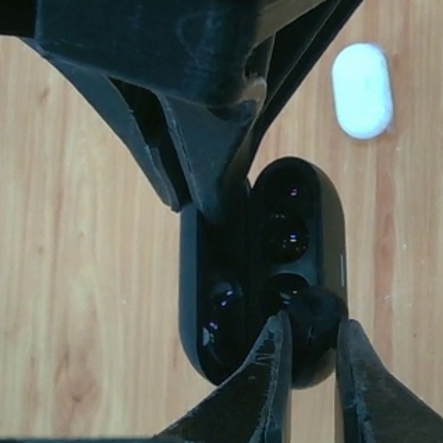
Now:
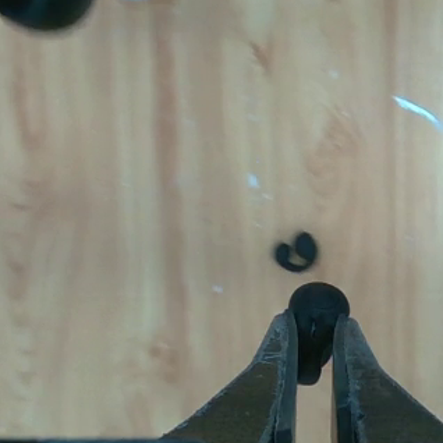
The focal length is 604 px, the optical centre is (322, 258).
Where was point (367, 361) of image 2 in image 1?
on the gripper
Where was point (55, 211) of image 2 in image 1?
hidden
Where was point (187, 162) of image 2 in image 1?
[400, 281]
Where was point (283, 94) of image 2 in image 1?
out of view
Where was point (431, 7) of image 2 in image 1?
out of view
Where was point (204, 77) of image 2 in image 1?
[420, 207]
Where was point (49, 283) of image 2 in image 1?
hidden
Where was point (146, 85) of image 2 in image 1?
[368, 212]
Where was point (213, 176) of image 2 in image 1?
[423, 296]
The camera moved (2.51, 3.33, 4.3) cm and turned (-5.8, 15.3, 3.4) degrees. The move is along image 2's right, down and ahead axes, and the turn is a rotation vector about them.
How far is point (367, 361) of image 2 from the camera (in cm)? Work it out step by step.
Same point in image 1: it moves with the camera, so can't triangulate
Depth by eye ≈ 11.1 cm
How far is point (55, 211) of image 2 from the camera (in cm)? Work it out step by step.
Same point in image 1: hidden, so can't triangulate
Depth by eye ≈ 39.0 cm
